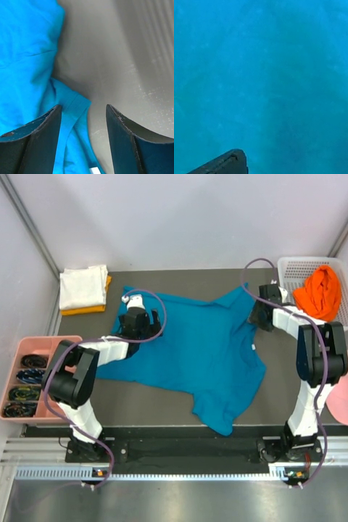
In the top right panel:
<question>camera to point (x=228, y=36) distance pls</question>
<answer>20.0cm</answer>
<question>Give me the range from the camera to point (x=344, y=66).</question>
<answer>19.5cm</answer>
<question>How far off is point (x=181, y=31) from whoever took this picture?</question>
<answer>20.1cm</answer>
